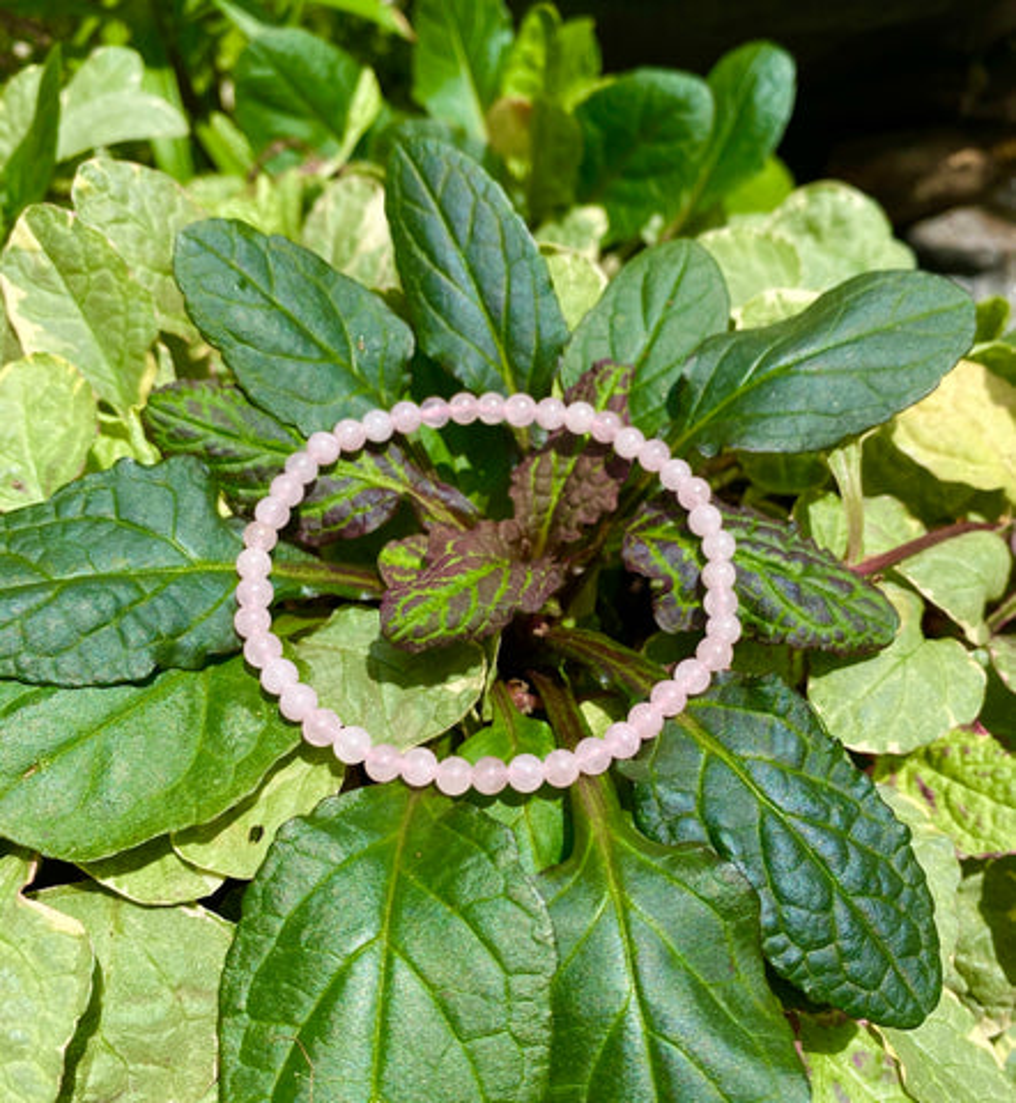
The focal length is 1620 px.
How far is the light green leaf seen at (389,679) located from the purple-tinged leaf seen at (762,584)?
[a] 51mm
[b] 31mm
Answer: [a]
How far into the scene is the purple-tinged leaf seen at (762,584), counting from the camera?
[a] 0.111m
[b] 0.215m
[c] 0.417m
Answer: [b]
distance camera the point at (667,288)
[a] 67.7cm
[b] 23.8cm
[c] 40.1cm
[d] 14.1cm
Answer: [b]
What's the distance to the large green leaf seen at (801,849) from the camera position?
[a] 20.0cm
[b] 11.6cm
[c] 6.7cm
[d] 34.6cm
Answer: [a]
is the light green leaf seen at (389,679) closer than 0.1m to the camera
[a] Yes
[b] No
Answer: [b]
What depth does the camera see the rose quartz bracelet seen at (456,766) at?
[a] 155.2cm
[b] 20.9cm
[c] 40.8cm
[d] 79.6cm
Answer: [b]
